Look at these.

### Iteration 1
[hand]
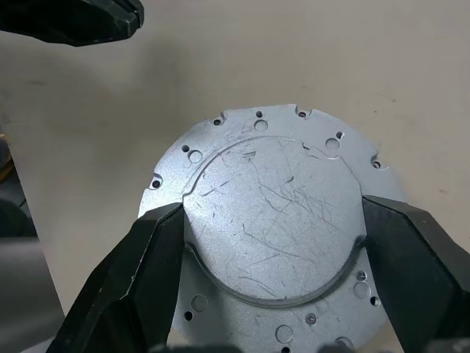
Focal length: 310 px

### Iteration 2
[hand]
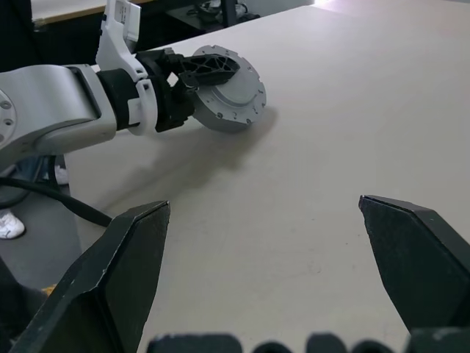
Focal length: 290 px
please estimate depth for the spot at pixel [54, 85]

Looks like 187 mm.

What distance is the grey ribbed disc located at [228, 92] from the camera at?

284 mm.

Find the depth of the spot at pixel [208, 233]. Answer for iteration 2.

Looks like 232 mm.

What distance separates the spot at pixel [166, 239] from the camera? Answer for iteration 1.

Maybe 81 mm.

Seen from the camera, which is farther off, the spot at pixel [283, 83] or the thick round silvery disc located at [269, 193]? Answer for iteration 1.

The spot at pixel [283, 83], by depth.

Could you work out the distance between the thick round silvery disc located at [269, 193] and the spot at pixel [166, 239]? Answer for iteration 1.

Approximately 35 mm.

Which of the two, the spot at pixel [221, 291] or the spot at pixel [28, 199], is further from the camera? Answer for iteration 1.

The spot at pixel [28, 199] is the farther one.

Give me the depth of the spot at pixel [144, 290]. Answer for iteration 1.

It's about 64 mm away.

